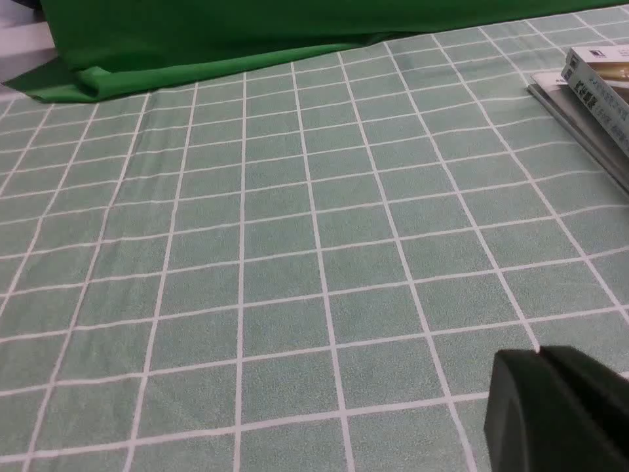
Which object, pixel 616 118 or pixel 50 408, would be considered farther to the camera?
pixel 616 118

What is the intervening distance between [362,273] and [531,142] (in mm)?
171

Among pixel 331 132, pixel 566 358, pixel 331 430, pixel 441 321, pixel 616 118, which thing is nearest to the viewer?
pixel 566 358

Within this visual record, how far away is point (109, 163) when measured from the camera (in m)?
0.483

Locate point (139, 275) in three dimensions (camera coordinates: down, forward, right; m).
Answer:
(0.024, 0.362, -0.107)

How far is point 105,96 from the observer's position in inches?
22.97

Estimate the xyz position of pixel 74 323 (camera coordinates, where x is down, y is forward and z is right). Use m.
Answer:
(0.050, 0.336, -0.136)

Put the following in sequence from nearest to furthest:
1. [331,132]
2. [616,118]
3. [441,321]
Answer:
[441,321], [616,118], [331,132]

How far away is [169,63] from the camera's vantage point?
595 mm

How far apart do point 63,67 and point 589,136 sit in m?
0.533

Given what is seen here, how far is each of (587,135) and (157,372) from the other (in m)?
0.315

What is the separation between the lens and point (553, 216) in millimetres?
351

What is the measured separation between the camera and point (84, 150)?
50.7 centimetres

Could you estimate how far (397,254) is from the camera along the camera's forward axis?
344 mm

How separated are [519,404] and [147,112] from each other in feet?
1.696

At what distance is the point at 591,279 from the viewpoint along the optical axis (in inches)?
12.07

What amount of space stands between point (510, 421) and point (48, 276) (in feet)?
1.117

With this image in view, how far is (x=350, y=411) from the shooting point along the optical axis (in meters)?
0.264

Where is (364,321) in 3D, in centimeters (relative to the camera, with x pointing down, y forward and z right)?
(4.4, 30.6, 2.6)

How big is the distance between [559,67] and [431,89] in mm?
107

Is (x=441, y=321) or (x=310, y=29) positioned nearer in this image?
(x=441, y=321)

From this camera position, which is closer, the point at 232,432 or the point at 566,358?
the point at 566,358

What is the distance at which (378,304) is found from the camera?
0.314m
